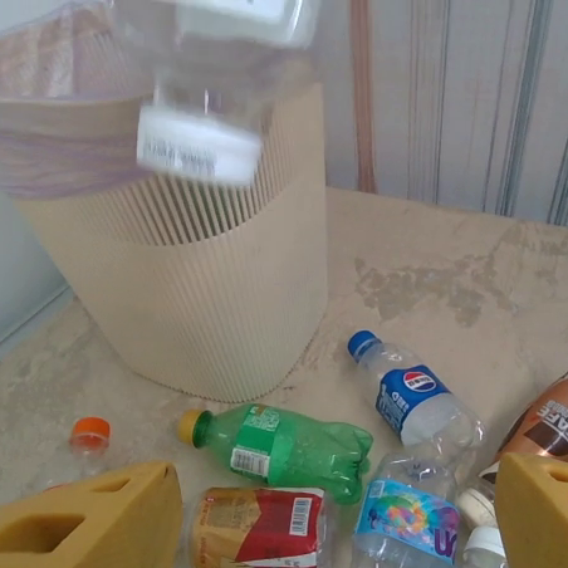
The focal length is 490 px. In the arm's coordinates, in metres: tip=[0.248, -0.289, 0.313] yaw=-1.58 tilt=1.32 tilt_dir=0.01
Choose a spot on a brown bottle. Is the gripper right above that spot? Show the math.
Brown bottle: pixel (561, 421)
Spot straight below the gripper: below the picture
Error right in the picture: about 0.150 m
Error up in the picture: about 0.169 m
Picture right, in the arm's axes = (cos(yaw), sin(yaw)) = (cos(-1.58), sin(-1.58)) = (-0.009, -1.000)
Picture up, in the arm's axes = (-sin(yaw), cos(yaw)) = (1.000, -0.009)
Move = error right * picture right + error up * picture up = 0.150 * (-0.009, -1.000) + 0.169 * (1.000, -0.009) = (0.168, -0.152) m
Target = tip + move = (0.248, -0.289) + (0.168, -0.152) = (0.416, -0.441) m
Distance to move = sqrt(0.168^2 + (-0.152)^2) = 0.227 m
Lined up (within 0.02 m)? 0.227 >= 0.02, so no
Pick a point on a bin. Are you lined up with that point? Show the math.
Bin: pixel (184, 289)
Spot straight below the gripper: below the picture
Error right in the picture: about -0.122 m
Error up in the picture: about 0.230 m
Picture right, in the arm's axes = (cos(yaw), sin(yaw)) = (cos(-1.58), sin(-1.58)) = (-0.009, -1.000)
Picture up, in the arm's axes = (-sin(yaw), cos(yaw)) = (1.000, -0.009)
Move = error right * picture right + error up * picture up = -0.122 * (-0.009, -1.000) + 0.230 * (1.000, -0.009) = (0.231, 0.120) m
Target = tip + move = (0.248, -0.289) + (0.231, 0.120) = (0.479, -0.169) m
Distance to move = sqrt(0.231^2 + 0.120^2) = 0.260 m
Lined up (within 0.02 m)? 0.260 >= 0.02, so no
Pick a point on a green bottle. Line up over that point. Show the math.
Green bottle: pixel (284, 446)
Spot straight below the gripper: below the picture
Error right in the picture: about -0.058 m
Error up in the picture: about 0.159 m
Picture right, in the arm's axes = (cos(yaw), sin(yaw)) = (cos(-1.58), sin(-1.58)) = (-0.009, -1.000)
Picture up, in the arm's axes = (-sin(yaw), cos(yaw)) = (1.000, -0.009)
Move = error right * picture right + error up * picture up = -0.058 * (-0.009, -1.000) + 0.159 * (1.000, -0.009) = (0.160, 0.057) m
Target = tip + move = (0.248, -0.289) + (0.160, 0.057) = (0.408, -0.232) m
Distance to move = sqrt(0.160^2 + 0.057^2) = 0.170 m
Lined up before the move (within 0.02 m)? 0.170 >= 0.02, so no
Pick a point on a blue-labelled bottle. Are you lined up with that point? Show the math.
Blue-labelled bottle: pixel (416, 396)
Spot straight below the gripper: below the picture
Error right in the picture: about 0.046 m
Error up in the picture: about 0.200 m
Picture right, in the arm's axes = (cos(yaw), sin(yaw)) = (cos(-1.58), sin(-1.58)) = (-0.009, -1.000)
Picture up, in the arm's axes = (-sin(yaw), cos(yaw)) = (1.000, -0.009)
Move = error right * picture right + error up * picture up = 0.046 * (-0.009, -1.000) + 0.200 * (1.000, -0.009) = (0.200, -0.048) m
Target = tip + move = (0.248, -0.289) + (0.200, -0.048) = (0.448, -0.337) m
Distance to move = sqrt(0.200^2 + (-0.048)^2) = 0.206 m
Lined up (within 0.02 m)? 0.206 >= 0.02, so no
